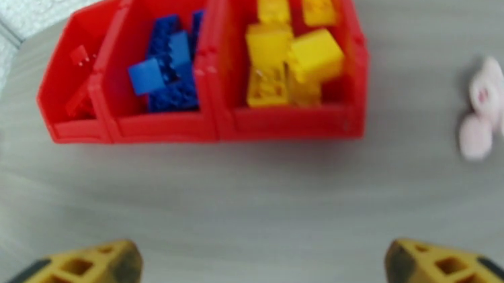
In which horizontal direction in the image should the gripper be moved to increase its clearance from the small pink plush? Answer in JSON.
=> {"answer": "left"}
Which way across the photo must the small pink plush be dragged so that it reaches the blue brick at pixel (146,76)? Answer right or left. Answer in JSON.
=> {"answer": "left"}
hey, in this photo is the yellow brick at pixel (316,57) on the left or right side of the blue brick at pixel (146,76)? Answer in JSON.
=> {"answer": "right"}
robot gripper, reach the small pink plush: which vertical image direction? Answer in JSON.
=> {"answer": "up"}
To reach the small pink plush, which vertical direction in the picture must the yellow brick at pixel (316,57) travel? Answer in JSON.
=> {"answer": "down"}
Which way, left or right, should the bright red three-compartment plastic bin at pixel (111,28) be dragged across the image to reach the small pink plush? Answer in JSON.
=> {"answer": "right"}
Looking at the photo, should the gripper move up or down to increase its distance from the bright red three-compartment plastic bin at pixel (111,28)? Answer in JSON.
=> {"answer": "down"}
